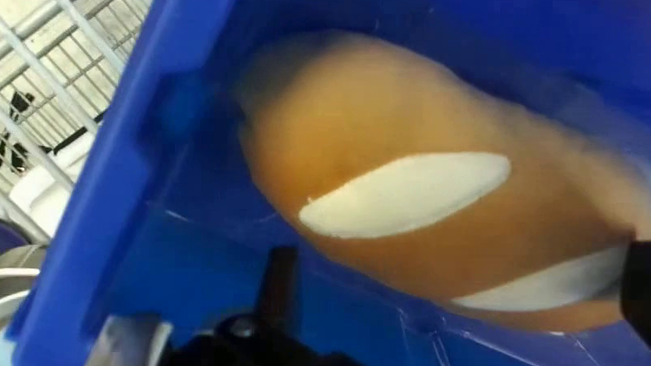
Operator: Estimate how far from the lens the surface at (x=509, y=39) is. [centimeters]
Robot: That's 18.0 centimeters.
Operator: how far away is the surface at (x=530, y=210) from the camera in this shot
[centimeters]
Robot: It's 14.8 centimeters away.
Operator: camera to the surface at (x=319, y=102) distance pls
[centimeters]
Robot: About 14.8 centimeters.
